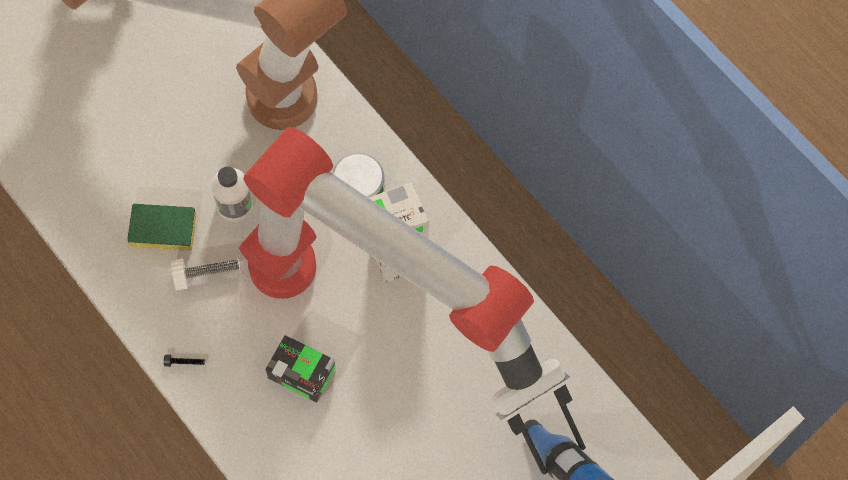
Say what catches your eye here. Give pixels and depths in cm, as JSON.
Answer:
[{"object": "bolt", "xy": [192, 272], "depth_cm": 238.9}]

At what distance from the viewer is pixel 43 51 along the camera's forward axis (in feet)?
8.407

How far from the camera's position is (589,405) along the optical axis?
2.350 m

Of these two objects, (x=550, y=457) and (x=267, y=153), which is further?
(x=550, y=457)

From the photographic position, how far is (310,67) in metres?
2.419

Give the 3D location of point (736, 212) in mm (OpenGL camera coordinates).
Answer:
(493, 43, -2394)

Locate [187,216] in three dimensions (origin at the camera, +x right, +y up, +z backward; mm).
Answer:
(-378, 38, -2428)

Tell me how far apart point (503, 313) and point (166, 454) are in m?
1.105

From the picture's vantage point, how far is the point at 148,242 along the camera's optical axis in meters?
2.411

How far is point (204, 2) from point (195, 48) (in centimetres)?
37.3

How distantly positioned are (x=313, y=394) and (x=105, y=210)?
0.474 metres

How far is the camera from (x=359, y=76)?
323.9 cm

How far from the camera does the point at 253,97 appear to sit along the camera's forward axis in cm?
249.8

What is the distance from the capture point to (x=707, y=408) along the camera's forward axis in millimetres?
2982

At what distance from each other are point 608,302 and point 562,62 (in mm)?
647

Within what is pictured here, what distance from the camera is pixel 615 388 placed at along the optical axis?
2.361m

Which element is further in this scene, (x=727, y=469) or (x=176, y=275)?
(x=176, y=275)

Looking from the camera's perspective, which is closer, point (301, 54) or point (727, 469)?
point (727, 469)
